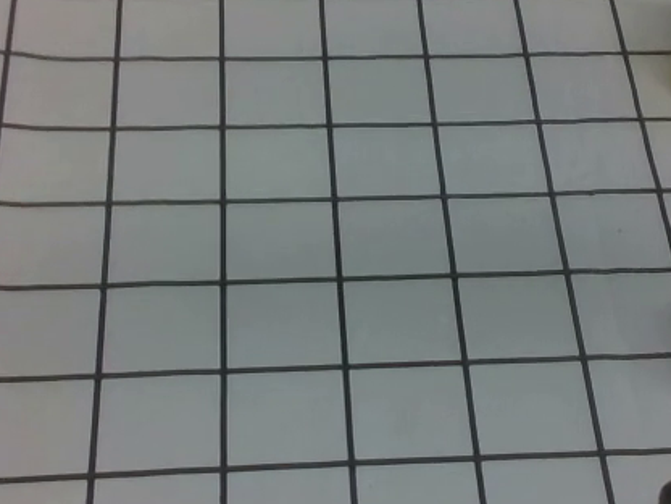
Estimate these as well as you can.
Input: What's the distance to the spot at pixel (395, 315) from the camera position? Roughly is fine.
Output: 42cm.
Input: Estimate how far from the lens the spot at pixel (342, 310) is. Roughly is fine.
Output: Around 42cm.
Input: Which has the lower depth value, the spot at pixel (455, 128) or the spot at pixel (305, 488)?
Output: The spot at pixel (305, 488), by the look of it.
Input: What's farther from the viewpoint: the spot at pixel (558, 5) or the spot at pixel (447, 388)?
Output: Probably the spot at pixel (558, 5).
Input: How far off is the spot at pixel (571, 5) from whoever took this picture? Roughly is fine.
Output: Roughly 52cm from the viewpoint.
Input: Compute the norm of the vector from the spot at pixel (305, 488) to the spot at pixel (342, 310). Roughly is fine.
Output: About 8cm apart.
